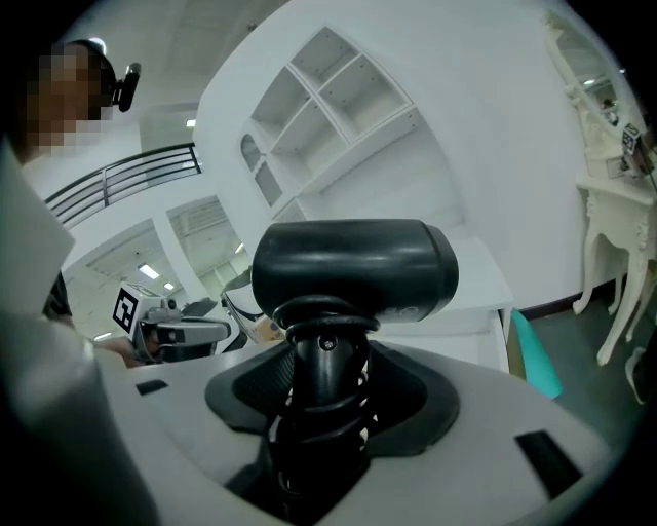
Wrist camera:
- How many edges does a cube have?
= A cube has twelve edges.
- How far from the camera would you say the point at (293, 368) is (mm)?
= 93
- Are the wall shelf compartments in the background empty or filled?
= The wall shelf compartments appear to be empty.
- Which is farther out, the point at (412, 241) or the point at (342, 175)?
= point at (342, 175)
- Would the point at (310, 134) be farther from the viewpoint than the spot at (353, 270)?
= Yes.
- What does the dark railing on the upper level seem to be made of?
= The railing seems to be made of metal.
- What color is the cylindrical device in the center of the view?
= The cylindrical device is black.
